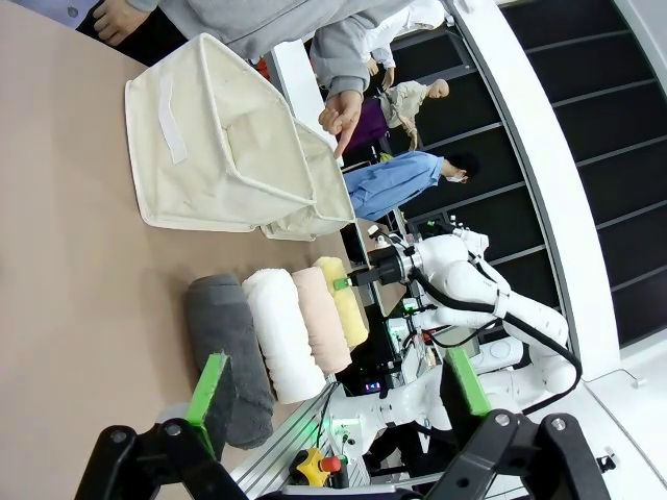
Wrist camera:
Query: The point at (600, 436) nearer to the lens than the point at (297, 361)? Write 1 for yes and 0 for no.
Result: 0
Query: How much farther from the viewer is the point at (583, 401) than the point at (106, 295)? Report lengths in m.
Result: 3.05 m.
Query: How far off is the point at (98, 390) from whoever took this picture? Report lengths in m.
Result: 0.28 m.
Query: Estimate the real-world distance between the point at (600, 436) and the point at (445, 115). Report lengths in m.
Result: 4.08 m.
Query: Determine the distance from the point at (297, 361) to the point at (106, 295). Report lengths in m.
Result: 0.30 m.
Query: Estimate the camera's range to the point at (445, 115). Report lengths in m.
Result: 4.37 m.
